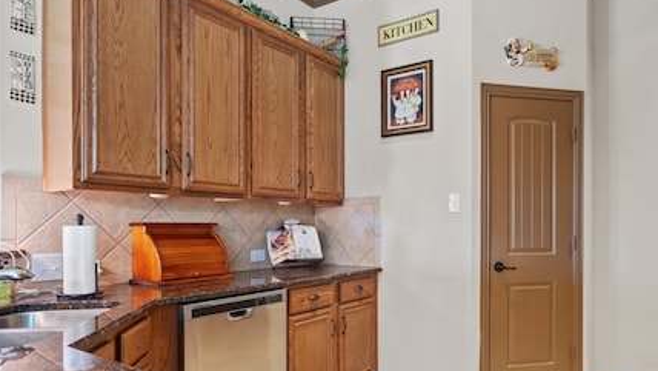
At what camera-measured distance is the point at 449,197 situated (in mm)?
2909

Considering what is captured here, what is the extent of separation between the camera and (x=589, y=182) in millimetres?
2922

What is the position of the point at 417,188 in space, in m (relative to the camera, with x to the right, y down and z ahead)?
(0.61, 0.02, 3.08)

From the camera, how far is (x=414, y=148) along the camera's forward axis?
3.12m

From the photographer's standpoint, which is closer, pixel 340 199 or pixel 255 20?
pixel 255 20

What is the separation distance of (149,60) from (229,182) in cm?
72

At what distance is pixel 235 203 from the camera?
10.3 feet

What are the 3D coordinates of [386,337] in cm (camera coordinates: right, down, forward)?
(41, 108, 315)

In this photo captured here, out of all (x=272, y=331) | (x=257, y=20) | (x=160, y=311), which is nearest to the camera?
(x=160, y=311)

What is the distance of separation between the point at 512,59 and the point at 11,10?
2.65 metres

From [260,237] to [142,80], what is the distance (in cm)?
132

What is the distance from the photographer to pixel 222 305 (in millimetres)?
2235

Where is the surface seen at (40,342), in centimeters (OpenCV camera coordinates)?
(-77, 43, 133)

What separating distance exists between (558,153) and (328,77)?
5.55 ft

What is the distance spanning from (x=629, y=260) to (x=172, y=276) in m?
2.90

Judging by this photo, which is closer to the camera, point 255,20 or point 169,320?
point 169,320

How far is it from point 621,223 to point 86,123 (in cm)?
322

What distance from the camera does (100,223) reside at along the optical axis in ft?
8.26

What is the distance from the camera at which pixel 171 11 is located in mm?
2493

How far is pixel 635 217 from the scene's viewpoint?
2900mm

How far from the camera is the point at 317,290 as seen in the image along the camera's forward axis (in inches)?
108

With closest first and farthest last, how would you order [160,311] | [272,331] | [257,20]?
[160,311], [272,331], [257,20]

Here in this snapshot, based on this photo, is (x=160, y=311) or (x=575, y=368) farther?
(x=575, y=368)
